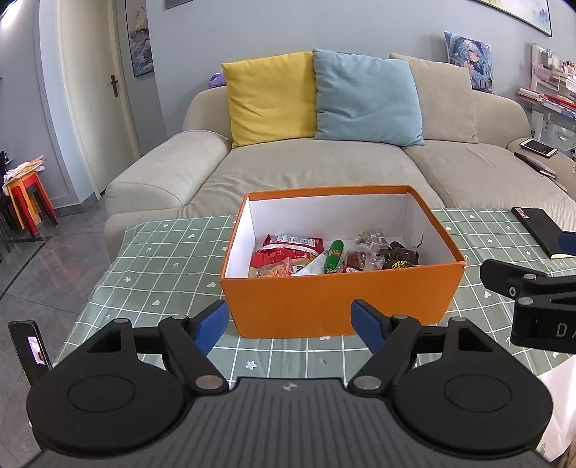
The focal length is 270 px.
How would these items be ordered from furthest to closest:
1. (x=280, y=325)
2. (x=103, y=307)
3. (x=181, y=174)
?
(x=181, y=174)
(x=103, y=307)
(x=280, y=325)

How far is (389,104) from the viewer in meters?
0.916

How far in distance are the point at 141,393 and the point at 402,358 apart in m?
0.072

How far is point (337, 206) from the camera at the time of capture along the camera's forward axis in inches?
18.45

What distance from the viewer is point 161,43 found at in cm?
110.3

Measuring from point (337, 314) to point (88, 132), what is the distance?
2540 millimetres

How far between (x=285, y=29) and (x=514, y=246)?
136.9cm

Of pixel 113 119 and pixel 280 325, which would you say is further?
pixel 113 119

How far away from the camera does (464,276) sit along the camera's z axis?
0.402m

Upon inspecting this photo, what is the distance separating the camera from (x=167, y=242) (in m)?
0.562

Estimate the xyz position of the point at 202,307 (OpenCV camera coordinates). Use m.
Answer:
(-0.138, 0.106, 0.406)

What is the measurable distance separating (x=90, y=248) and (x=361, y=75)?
1.775m

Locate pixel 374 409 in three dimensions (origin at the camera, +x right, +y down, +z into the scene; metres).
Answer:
(0.019, 0.038, 0.050)

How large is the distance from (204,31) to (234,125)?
666mm

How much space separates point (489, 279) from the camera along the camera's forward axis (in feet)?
0.421

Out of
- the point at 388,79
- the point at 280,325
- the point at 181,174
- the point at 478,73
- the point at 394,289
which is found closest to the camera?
the point at 394,289

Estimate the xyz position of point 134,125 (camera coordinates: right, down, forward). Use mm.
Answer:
(-1667, -1238, 2353)

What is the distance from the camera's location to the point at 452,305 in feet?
1.173

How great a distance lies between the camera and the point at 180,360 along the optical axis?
69 millimetres

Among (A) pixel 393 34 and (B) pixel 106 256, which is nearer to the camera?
(A) pixel 393 34

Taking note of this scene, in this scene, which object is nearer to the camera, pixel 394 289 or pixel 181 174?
pixel 394 289

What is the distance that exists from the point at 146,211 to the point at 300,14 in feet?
3.976

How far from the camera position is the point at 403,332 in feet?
0.278
